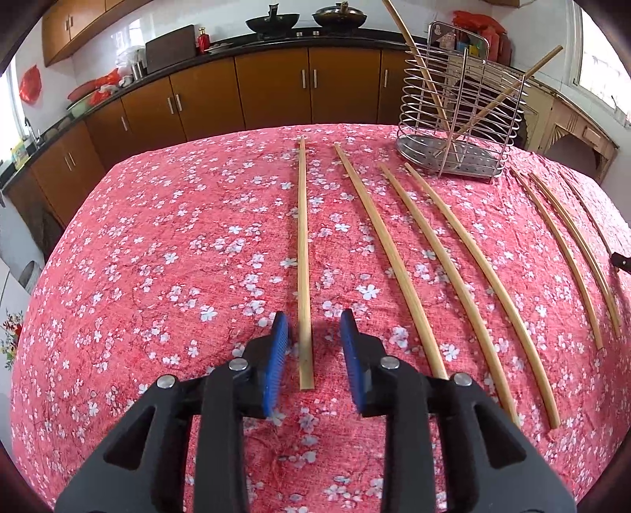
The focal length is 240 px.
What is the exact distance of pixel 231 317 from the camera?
12.9cm

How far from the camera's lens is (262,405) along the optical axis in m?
0.06

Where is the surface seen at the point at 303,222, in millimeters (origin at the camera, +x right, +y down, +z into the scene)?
(-8, -24, 171)

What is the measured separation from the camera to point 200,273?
0.489ft

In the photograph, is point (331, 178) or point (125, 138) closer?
point (331, 178)

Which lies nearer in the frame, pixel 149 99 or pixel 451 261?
pixel 451 261

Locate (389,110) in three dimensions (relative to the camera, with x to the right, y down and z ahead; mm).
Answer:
(413, -814, 1140)

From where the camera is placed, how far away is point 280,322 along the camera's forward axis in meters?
0.11

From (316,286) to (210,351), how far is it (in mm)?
71

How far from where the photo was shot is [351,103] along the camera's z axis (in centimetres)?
110.7

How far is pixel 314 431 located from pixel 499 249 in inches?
7.18

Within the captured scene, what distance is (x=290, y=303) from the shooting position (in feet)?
0.44

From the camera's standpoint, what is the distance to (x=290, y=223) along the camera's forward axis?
0.17 m

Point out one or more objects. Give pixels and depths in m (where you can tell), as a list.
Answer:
- wire utensil rack [460,117]
- bamboo chopstick [303,253]: 0.155 m
- red floral tablecloth [158,257]: 0.159 m

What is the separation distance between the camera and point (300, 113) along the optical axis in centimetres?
114.1

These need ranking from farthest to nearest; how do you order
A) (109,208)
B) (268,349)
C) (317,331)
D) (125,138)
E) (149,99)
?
(125,138) → (149,99) → (109,208) → (317,331) → (268,349)

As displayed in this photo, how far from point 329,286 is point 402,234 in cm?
6.7

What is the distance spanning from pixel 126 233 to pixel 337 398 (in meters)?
0.22
